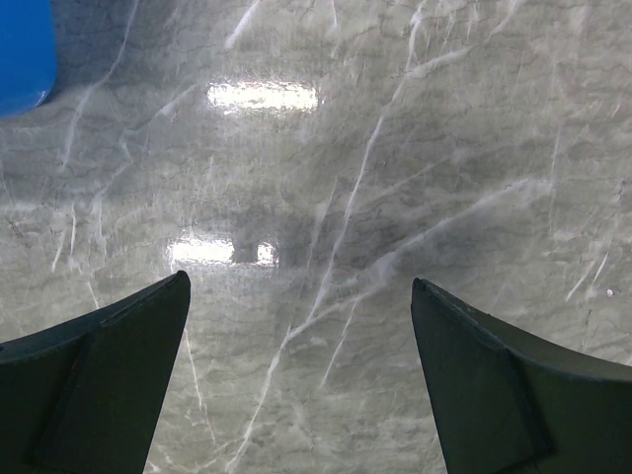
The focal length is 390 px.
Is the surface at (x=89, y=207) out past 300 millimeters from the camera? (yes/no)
no
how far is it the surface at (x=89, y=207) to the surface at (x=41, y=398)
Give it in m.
0.150 meters
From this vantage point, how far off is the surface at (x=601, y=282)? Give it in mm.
201 millimeters
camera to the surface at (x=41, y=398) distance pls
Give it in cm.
7.1 centimeters
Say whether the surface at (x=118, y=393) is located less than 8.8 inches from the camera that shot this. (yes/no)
yes
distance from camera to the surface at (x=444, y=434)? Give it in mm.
112 millimeters
